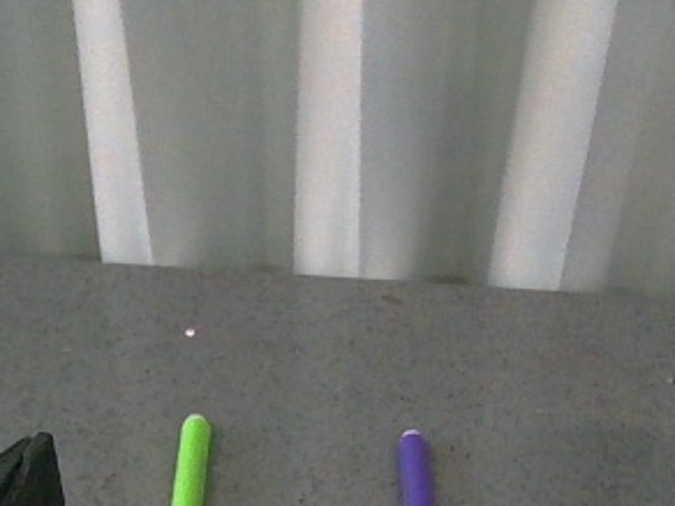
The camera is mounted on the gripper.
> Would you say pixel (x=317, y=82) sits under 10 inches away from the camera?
No.
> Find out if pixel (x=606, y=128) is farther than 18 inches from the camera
Yes.
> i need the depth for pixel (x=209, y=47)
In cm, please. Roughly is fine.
63
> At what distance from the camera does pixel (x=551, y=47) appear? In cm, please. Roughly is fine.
59
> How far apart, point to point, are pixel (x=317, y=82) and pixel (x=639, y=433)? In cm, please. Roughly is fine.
30
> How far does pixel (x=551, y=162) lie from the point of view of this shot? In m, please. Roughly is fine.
0.63
